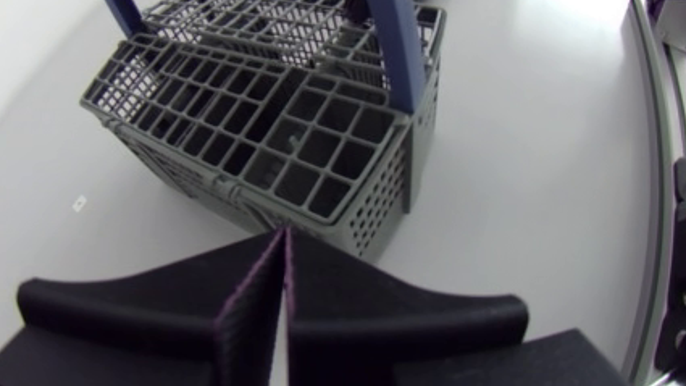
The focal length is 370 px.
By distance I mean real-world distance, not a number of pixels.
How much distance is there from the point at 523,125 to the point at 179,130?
0.875ft

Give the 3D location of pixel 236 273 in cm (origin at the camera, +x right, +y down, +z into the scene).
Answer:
(-2.1, 1.6, 6.9)

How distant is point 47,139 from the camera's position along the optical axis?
37.8 cm

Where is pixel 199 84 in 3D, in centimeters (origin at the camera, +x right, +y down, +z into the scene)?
(-8.1, -6.0, 18.8)

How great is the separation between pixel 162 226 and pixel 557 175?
334mm

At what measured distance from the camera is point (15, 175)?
35.8 cm

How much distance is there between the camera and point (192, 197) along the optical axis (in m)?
0.298

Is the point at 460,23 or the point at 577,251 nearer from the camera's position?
the point at 577,251

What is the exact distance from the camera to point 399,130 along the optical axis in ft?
0.524

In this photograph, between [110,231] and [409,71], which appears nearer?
[409,71]

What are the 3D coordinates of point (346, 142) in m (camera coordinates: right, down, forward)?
(0.001, -0.021, 0.156)

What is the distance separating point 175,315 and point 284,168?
0.119 metres

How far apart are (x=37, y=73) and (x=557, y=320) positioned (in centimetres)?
81.1

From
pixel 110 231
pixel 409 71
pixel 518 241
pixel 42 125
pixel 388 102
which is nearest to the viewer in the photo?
pixel 409 71

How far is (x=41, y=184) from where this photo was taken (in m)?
0.341

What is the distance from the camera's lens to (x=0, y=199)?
1.124 feet

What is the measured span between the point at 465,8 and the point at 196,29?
0.299 metres

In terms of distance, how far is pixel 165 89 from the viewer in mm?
194

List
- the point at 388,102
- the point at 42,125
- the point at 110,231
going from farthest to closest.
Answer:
1. the point at 42,125
2. the point at 110,231
3. the point at 388,102

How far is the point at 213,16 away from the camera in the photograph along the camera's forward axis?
22.0 cm

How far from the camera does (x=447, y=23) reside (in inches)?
13.90

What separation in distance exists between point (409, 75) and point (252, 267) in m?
0.103

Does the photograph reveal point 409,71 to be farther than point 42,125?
No
